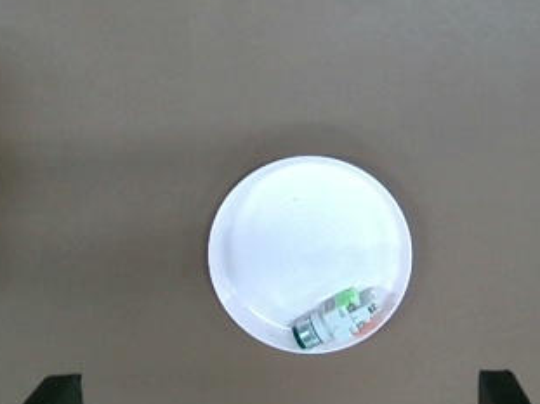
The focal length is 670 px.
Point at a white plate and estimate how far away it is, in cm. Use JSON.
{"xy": [308, 229], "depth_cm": 62.0}
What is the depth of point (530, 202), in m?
0.617
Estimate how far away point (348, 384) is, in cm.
64.1
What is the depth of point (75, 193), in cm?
62.3
